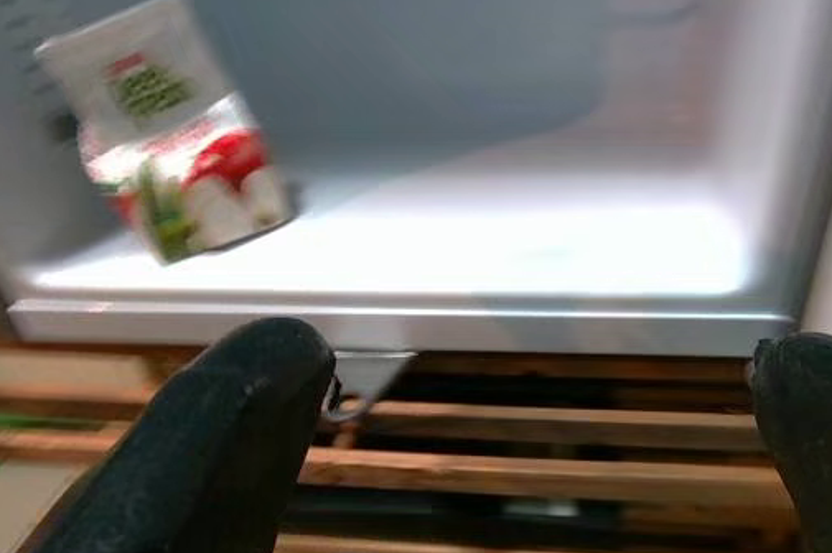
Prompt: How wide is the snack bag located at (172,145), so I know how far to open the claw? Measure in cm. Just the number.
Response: 7.7

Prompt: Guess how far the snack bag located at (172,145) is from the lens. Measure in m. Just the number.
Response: 0.319

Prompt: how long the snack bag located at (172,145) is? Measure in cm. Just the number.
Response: 11.4

